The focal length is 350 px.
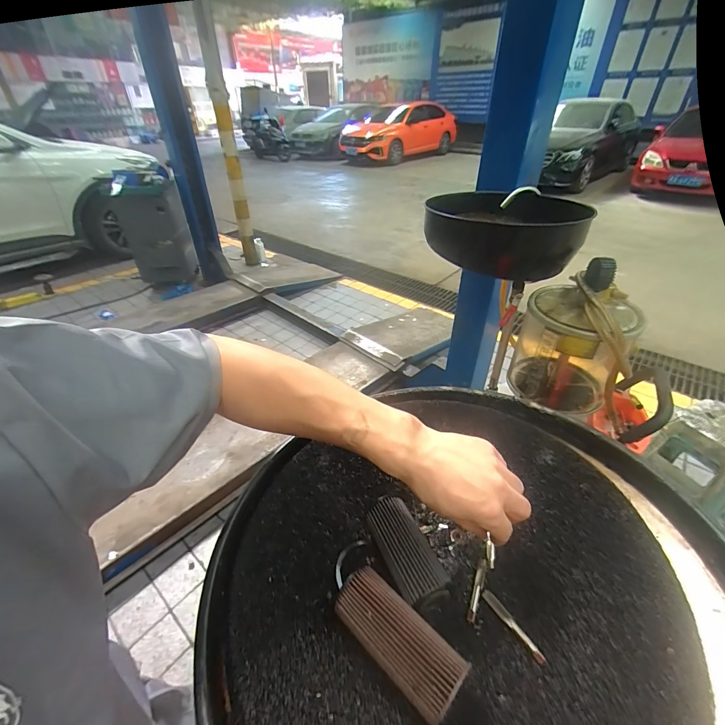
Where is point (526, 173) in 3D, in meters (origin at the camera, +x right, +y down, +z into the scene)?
(0.583, -0.671, 1.250)

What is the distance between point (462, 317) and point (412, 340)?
26.75 inches

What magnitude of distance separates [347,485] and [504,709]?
0.243m

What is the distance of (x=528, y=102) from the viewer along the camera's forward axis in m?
1.075

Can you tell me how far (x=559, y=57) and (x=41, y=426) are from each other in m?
1.503

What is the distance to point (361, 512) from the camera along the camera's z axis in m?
0.429

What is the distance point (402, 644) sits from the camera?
0.960ft

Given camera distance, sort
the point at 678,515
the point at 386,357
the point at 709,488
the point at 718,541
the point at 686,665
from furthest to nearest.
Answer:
the point at 386,357 → the point at 709,488 → the point at 678,515 → the point at 718,541 → the point at 686,665

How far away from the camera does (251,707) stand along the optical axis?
0.253 m

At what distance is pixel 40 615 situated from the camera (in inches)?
8.83

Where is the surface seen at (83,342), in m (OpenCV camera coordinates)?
(-0.200, -0.014, 0.251)

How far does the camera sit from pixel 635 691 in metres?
0.272

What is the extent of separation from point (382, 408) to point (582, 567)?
0.858 ft

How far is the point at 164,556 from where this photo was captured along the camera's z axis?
139.0 cm

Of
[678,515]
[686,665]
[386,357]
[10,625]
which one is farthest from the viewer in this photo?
[386,357]

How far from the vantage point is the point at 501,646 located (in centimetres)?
32.6

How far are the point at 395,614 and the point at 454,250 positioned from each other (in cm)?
80.5

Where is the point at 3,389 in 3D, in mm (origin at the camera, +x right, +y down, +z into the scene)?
(-199, 15, 195)

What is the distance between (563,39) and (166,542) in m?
2.196

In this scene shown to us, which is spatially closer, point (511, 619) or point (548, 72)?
point (511, 619)

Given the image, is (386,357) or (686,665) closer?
(686,665)

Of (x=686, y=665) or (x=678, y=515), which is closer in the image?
(x=686, y=665)

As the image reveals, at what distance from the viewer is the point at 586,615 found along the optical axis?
33.0 cm
